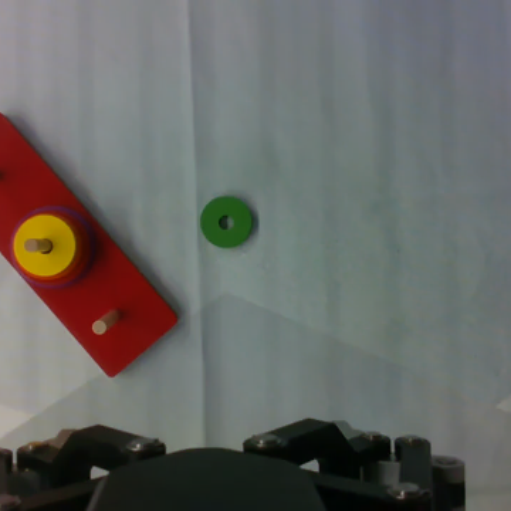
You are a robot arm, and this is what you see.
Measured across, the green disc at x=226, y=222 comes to 3.3 centimetres.
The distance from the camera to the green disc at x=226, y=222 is 42.0 centimetres.
